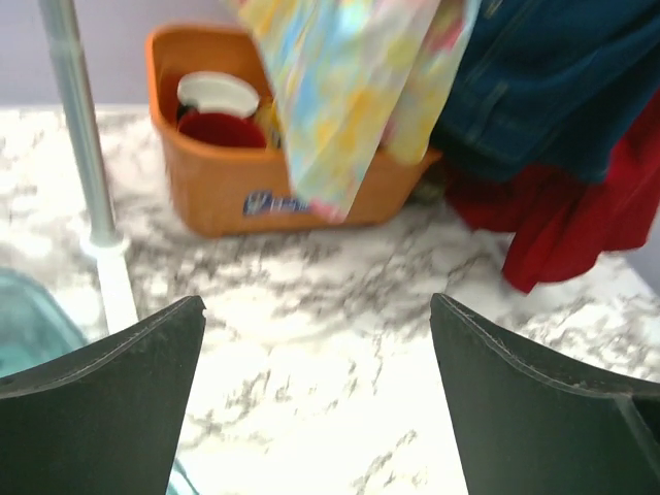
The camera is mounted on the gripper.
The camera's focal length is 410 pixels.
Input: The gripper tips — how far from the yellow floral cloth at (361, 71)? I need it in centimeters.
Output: The fingertips are 17.2 centimetres from the yellow floral cloth.
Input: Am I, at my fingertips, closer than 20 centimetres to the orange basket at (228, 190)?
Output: nope
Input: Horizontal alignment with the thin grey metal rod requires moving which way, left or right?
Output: The thin grey metal rod? left.
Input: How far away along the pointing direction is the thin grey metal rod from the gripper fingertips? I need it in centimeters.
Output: 22.8 centimetres in the pointing direction.
